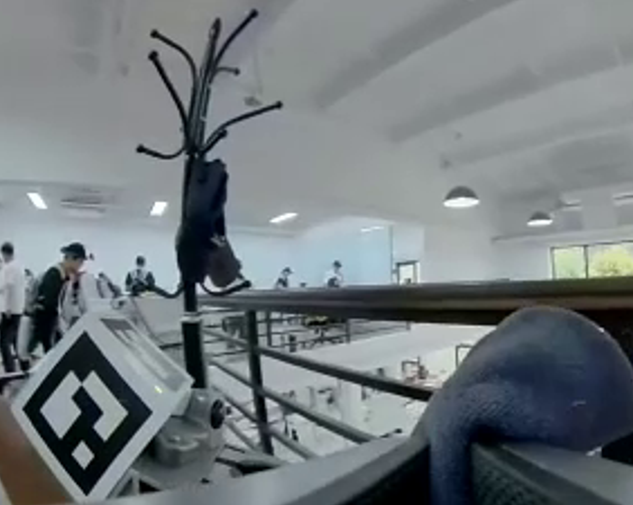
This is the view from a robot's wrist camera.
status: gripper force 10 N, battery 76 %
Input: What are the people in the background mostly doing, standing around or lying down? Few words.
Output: standing around
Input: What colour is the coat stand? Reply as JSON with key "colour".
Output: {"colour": "black"}
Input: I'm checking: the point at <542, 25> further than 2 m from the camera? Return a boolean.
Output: True
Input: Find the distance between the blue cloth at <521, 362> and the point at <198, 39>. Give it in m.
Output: 5.16 m
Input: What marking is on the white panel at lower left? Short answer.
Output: black and white square fiducial marker
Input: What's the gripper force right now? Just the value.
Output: 10 N
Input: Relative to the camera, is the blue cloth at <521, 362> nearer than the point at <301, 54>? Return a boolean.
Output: True
